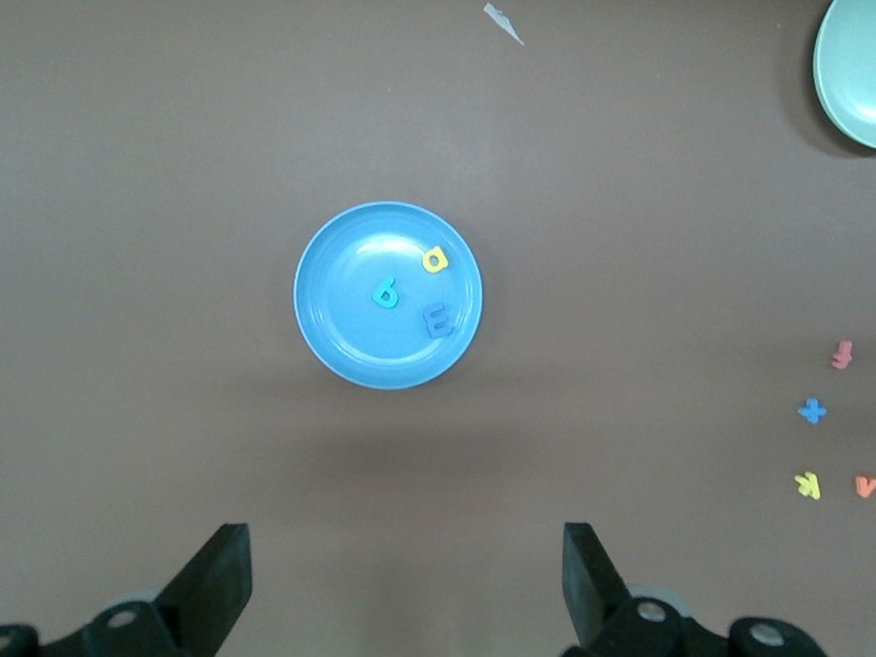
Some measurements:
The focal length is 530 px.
Only counting the approach direction, the blue plate near (342, 294) is forward of the fingertip plane by 41.5 centimetres.
Getting the TCP in line with the blue plate near (342, 294) takes 9.7 centimetres left and 6.9 centimetres up.
